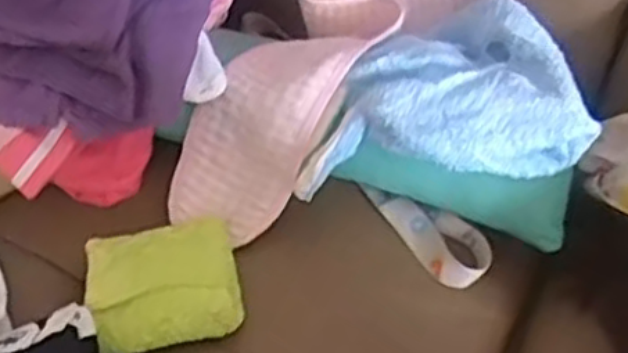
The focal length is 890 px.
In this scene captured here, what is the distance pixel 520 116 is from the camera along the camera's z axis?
59.8 centimetres

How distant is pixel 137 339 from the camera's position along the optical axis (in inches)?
23.11

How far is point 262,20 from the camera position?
0.796 meters

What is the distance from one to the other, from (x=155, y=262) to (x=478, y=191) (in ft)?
0.741

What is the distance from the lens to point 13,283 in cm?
65.4

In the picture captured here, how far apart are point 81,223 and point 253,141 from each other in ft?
0.484

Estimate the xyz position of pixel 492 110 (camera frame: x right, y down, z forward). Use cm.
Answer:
(12.0, -4.5, 60.1)

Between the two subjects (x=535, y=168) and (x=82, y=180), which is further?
(x=82, y=180)

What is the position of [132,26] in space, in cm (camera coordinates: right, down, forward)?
(-12.6, -10.4, 61.5)

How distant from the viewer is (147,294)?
58.9 centimetres

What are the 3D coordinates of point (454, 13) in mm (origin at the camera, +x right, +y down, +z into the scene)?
(109, -128, 696)

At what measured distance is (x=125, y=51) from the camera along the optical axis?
2.024 feet

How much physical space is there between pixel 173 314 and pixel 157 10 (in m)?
0.210

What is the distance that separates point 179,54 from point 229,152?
8.4cm

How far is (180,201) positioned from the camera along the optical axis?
0.661 meters

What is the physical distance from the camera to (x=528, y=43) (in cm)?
63.8

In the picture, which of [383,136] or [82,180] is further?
[82,180]

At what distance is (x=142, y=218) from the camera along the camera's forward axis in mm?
691

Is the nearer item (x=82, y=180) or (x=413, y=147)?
(x=413, y=147)

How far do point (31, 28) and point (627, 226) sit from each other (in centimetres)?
43.3

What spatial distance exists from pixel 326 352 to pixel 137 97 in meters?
0.229
